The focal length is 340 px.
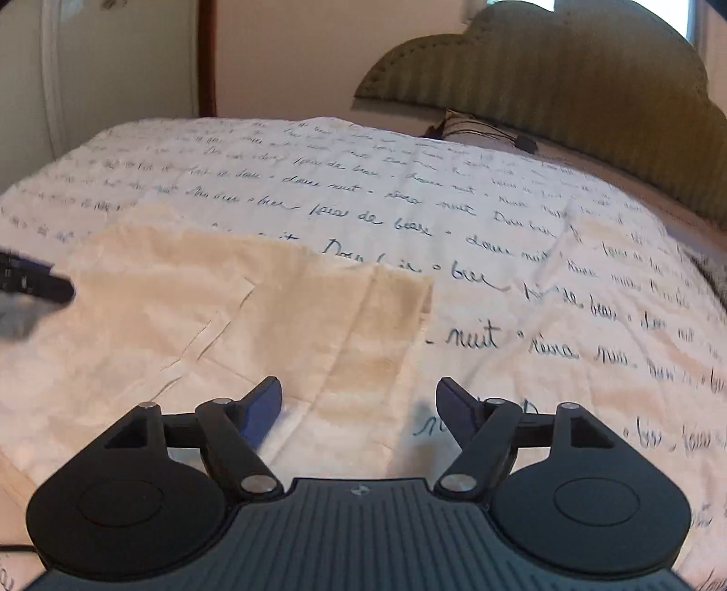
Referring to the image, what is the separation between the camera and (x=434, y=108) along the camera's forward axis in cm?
121.2

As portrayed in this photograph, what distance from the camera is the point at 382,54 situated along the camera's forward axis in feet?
3.671

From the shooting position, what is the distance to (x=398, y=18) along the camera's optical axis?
39.49 inches

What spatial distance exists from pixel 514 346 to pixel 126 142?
835mm

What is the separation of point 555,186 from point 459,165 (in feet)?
0.557

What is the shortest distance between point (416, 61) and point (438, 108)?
0.223 meters

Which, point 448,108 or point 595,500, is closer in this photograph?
point 595,500

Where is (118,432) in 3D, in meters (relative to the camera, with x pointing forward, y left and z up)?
(0.069, 0.064, -0.033)

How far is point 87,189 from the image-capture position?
39.2cm

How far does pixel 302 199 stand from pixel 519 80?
121.8 centimetres

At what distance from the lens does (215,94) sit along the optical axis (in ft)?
4.421

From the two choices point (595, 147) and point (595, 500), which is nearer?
point (595, 500)

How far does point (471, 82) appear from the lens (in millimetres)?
1078

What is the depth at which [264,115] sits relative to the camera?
4.581 feet

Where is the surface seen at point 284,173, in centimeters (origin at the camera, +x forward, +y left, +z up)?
(41.5, 10.1, 17.4)

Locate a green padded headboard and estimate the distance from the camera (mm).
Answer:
(567, 91), 974 mm

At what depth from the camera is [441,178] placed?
1.412 ft

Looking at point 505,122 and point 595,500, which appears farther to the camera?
point 505,122
